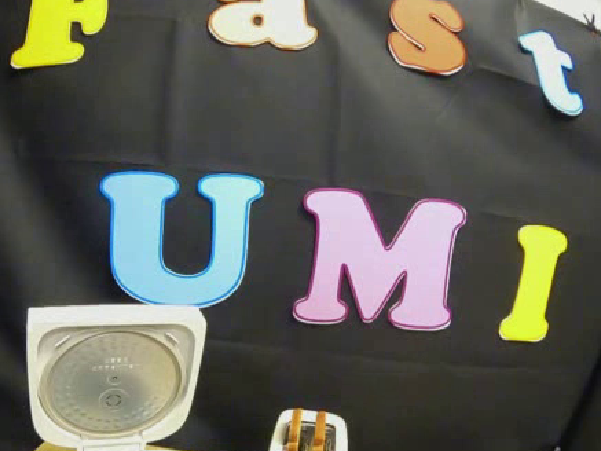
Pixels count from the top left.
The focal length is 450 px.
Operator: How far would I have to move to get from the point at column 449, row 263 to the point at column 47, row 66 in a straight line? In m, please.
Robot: 1.010
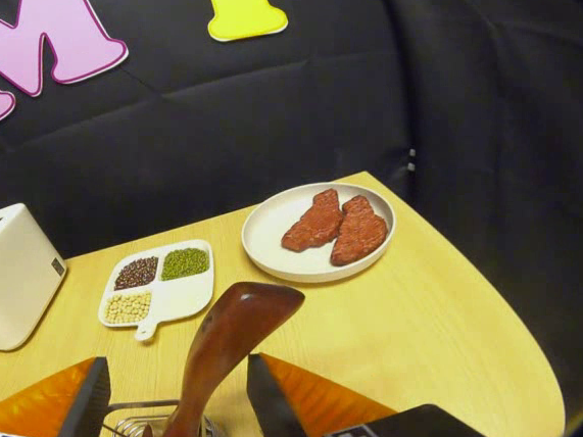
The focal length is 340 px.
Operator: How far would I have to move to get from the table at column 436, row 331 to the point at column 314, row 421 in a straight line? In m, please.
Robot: 0.234
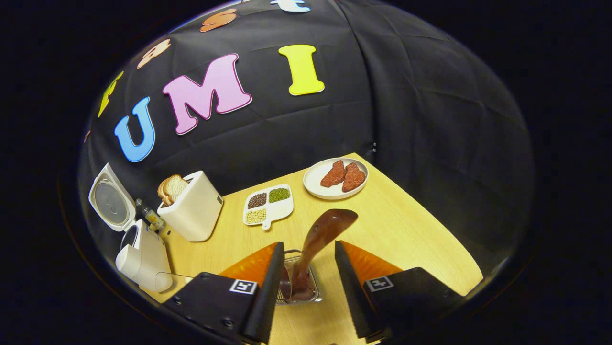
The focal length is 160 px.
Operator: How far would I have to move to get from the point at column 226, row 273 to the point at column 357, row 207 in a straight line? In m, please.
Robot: 0.330
